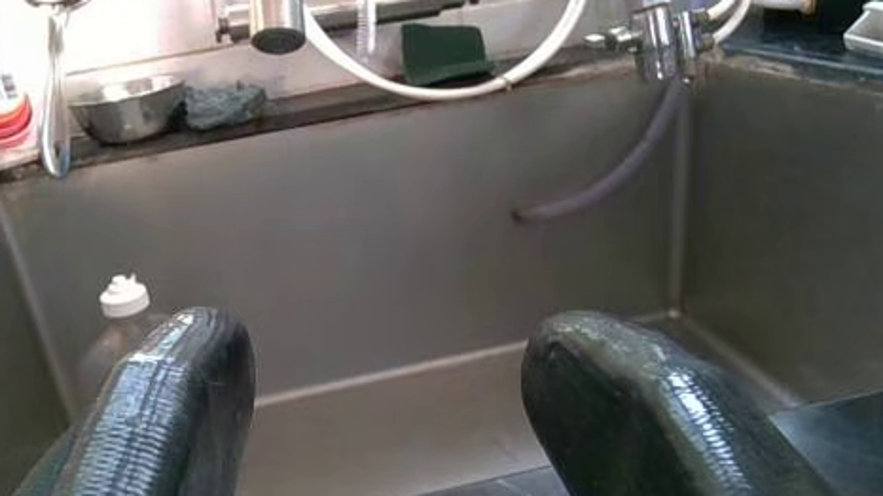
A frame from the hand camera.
Please, the length of the steel bowl at x=126, y=110?

Around 0.073 m.

Checking: how far is the steel bowl at x=126, y=110 from my camera right now?

Around 0.518 m.

